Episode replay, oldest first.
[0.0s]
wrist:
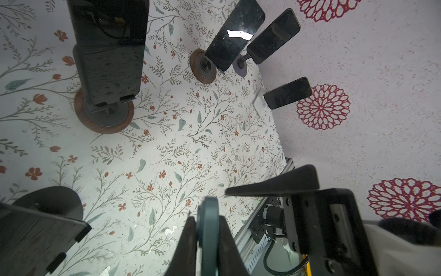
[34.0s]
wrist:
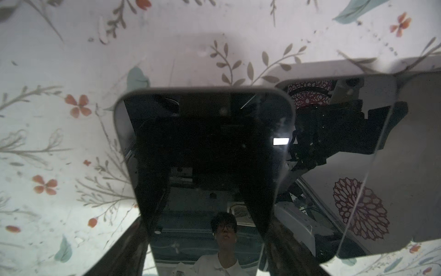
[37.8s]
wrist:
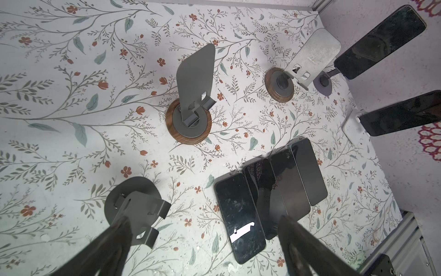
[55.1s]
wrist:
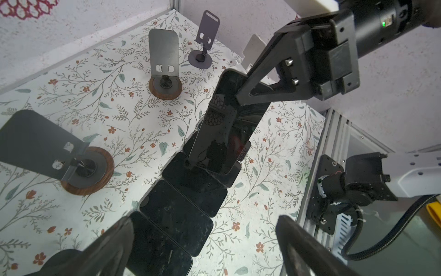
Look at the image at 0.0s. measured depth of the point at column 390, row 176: 53.8 centimetres
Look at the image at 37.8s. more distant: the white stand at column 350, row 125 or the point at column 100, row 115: the white stand at column 350, row 125
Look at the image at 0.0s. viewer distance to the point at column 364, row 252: 11.1 centimetres
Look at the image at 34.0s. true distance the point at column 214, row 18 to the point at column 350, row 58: 8.0 centimetres
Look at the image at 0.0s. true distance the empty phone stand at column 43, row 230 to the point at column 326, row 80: 77.8 centimetres
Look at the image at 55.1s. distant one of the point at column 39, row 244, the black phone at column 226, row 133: the point at column 39, row 244
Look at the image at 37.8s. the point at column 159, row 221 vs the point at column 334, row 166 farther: the point at column 334, row 166
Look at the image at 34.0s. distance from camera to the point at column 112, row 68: 7.7 centimetres
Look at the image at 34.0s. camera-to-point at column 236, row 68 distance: 8.3 centimetres
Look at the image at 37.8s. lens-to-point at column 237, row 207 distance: 30.5 centimetres
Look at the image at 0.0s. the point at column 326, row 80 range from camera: 56.0 centimetres
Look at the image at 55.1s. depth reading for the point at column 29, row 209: 27.5 centimetres
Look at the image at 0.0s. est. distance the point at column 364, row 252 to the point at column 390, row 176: 67.9 centimetres
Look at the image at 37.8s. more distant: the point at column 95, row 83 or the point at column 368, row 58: the point at column 368, row 58
